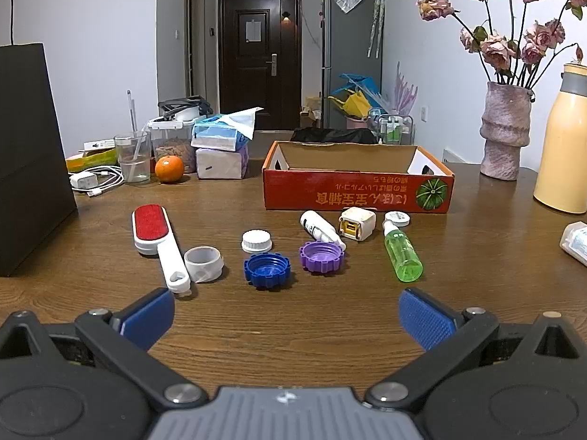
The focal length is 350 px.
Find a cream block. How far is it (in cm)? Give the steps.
Location: (356, 223)
Edge pixels: (352, 240), (360, 208)
Size in the image = sqrt((360 - 352)^2 + (240 - 208)^2) = 33 px
Real size: about 4.9 cm
Depth = focal length * real size / size in the image = 350 * 4.9 / 33 = 52.0 cm
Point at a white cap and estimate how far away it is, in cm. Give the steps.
Location: (257, 241)
Edge pixels: (241, 244), (271, 238)
Size in the image = sqrt((271 - 241)^2 + (244 - 238)^2) = 31 px
Real size: about 4.2 cm
Depth = focal length * real size / size in the image = 350 * 4.2 / 31 = 47.4 cm
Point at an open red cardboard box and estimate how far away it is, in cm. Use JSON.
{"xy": [358, 186], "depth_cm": 57.5}
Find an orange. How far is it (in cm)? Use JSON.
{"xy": [168, 168], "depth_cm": 72.2}
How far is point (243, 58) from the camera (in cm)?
471.6
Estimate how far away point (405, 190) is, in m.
0.57
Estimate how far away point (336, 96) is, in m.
3.04
